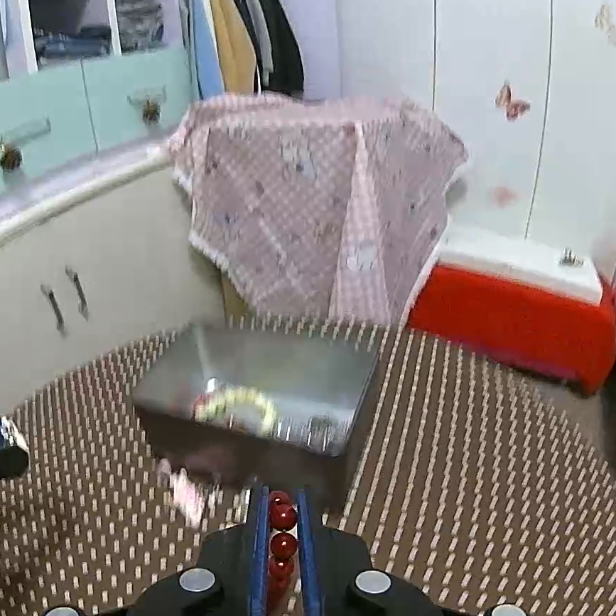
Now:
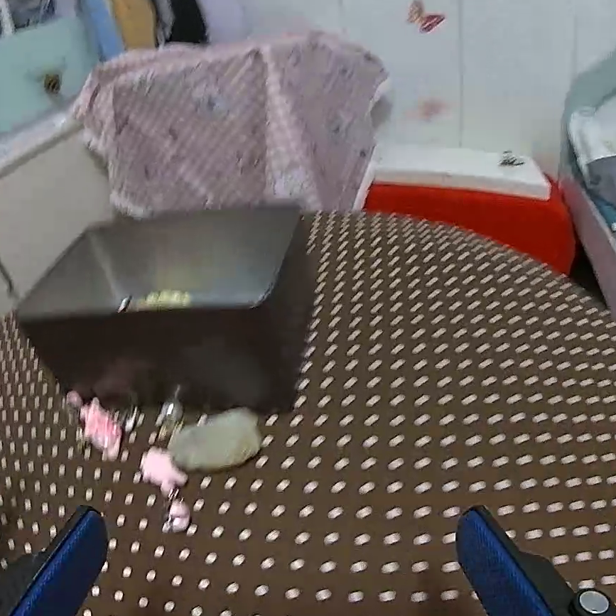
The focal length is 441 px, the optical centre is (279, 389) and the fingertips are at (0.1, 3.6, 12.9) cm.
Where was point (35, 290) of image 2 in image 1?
[146, 372]
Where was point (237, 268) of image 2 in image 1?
[322, 384]
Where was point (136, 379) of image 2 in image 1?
[222, 463]
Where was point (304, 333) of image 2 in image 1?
[364, 440]
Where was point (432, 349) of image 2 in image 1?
[457, 473]
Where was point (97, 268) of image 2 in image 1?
[196, 353]
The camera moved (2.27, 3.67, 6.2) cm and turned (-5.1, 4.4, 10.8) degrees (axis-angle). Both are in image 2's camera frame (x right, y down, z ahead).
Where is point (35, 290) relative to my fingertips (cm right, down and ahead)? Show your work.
In image 1: (146, 372)
Lens distortion: too large to triangulate
Depth ≈ 21.1 cm
Right of the camera ≈ -13.4 cm
Down from the camera ≈ -5.4 cm
From the fingertips = (right, down, depth) - fingertips = (-13.4, -5.4, 21.1) - (0.1, 3.6, 12.9) = (-13.5, -9.0, 8.2) cm
Between the fingers? no
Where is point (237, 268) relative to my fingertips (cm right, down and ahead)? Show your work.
In image 1: (322, 384)
Lens distortion: small
Without the rotation = (322, 384) rotated by (5.1, -4.4, -10.8) degrees = (283, 340)
Disparity in y = 340 - 268 = 72 px
Pixels from centre = 340 - 389 = -49 px
Depth = (focal length · move down - pixels from centre · move ahead) / disparity = (441 · 3.67 - (-49) · 6.2) / 72 = (1618.47 - (-303.8)) / 72 = 1922.27 / 72 = 26.7 cm
Right of the camera ≈ -2.6 cm
Down from the camera ≈ -7.5 cm
From the fingertips = (right, down, depth) - fingertips = (-2.6, -7.5, 26.7) - (0.1, 3.6, 12.9) = (-2.7, -11.1, 13.8) cm
Between the fingers? no
